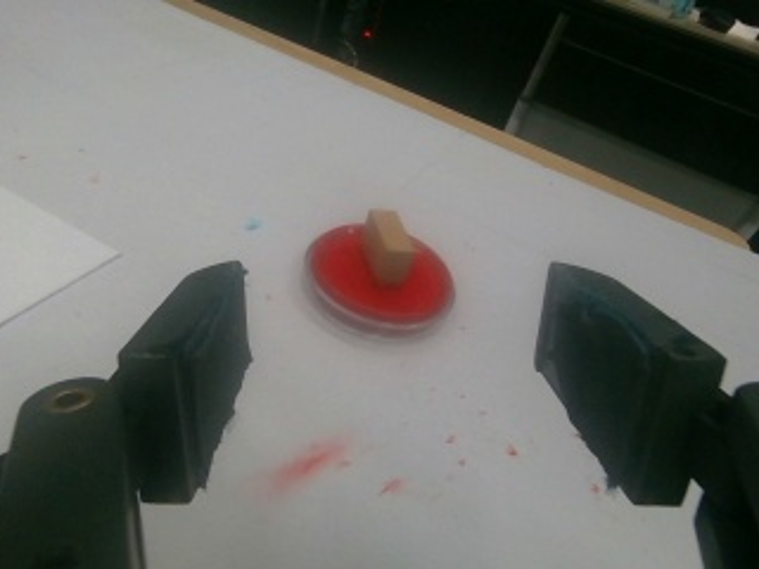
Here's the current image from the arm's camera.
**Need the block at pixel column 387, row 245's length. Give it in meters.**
0.040 meters

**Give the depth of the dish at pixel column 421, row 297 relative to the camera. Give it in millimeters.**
257 millimeters

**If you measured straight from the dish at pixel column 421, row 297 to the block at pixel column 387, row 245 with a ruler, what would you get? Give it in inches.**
1.3 inches

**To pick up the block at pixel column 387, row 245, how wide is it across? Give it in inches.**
0.9 inches

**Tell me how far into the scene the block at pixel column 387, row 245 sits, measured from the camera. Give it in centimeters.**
24.3 centimeters

